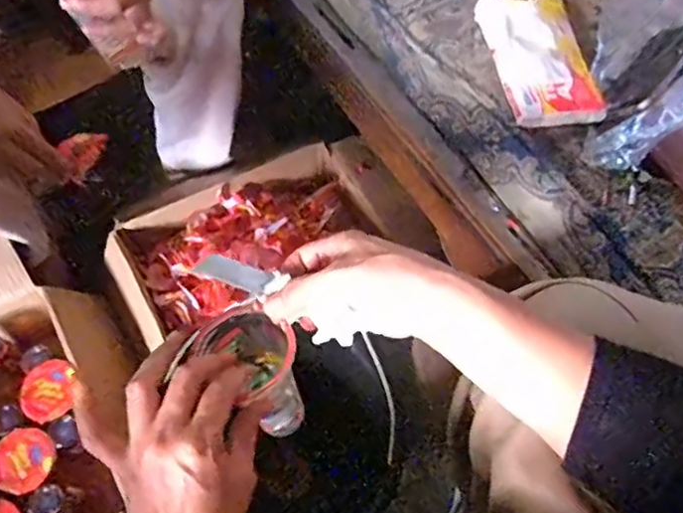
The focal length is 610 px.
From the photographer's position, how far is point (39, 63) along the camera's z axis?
0.800m

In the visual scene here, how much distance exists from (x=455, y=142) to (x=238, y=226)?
0.352 metres

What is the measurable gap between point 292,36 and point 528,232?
0.431 metres

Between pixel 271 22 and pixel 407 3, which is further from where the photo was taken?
pixel 271 22

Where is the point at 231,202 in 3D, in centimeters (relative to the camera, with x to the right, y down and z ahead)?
(-16.3, -8.0, 91.1)

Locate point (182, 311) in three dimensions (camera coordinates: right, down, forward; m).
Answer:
(-0.215, 0.075, 0.825)

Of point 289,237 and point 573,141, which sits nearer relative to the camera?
point 573,141

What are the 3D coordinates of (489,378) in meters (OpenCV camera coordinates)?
(0.098, 0.080, 0.398)

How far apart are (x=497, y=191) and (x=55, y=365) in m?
0.577

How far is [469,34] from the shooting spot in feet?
2.346

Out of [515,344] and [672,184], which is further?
[672,184]

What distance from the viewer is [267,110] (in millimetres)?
923

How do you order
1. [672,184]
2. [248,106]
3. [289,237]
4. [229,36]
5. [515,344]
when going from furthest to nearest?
[248,106] → [289,237] → [229,36] → [672,184] → [515,344]

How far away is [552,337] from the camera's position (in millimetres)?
374

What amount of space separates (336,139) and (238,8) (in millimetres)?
241

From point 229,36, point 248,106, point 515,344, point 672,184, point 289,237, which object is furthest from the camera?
point 248,106

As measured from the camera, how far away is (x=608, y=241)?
23.51 inches

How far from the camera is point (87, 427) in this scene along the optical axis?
36.6 centimetres

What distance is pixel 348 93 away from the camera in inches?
31.44

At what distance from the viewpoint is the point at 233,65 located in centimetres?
76.6

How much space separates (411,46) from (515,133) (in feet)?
0.561

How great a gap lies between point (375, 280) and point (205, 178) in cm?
63.9

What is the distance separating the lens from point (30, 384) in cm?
75.7
